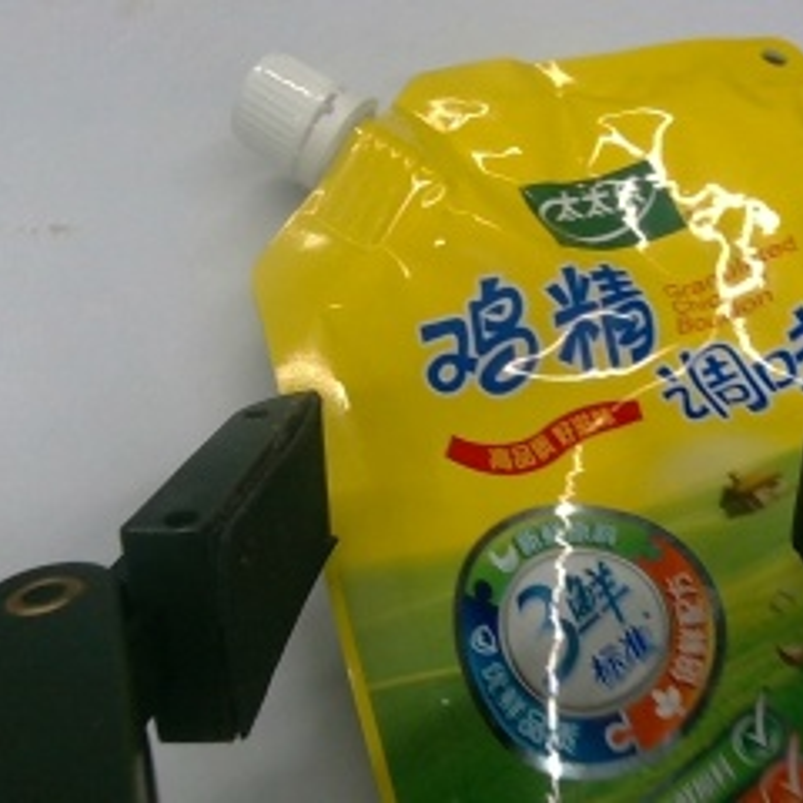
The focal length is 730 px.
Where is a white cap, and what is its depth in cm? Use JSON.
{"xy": [296, 115], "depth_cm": 13.7}
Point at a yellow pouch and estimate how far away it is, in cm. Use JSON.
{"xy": [617, 249], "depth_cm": 15.1}
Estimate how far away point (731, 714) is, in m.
0.099
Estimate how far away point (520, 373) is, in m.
0.134
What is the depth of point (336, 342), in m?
0.125
